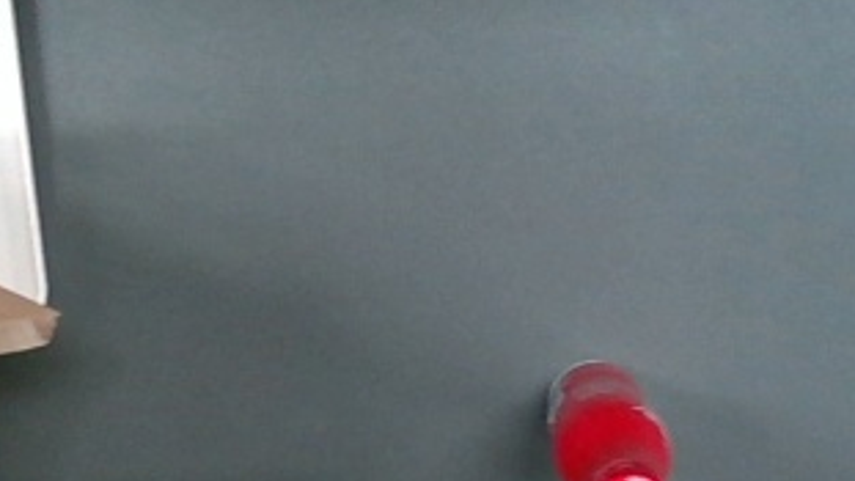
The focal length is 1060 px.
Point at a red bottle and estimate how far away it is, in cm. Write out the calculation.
Pixel: (614, 443)
Opposite edges: (562, 474), (661, 425)
Apparent span = √((661 − 562)² + (474 − 425)²) = 110 px
Real span ≈ 4.8 cm
Depth = focal length × real span ÷ apparent span = 1060 × 4.8 ÷ 110 = 46.3 cm
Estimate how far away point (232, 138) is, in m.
0.577
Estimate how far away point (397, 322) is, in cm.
59.0
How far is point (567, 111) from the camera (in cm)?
56.3
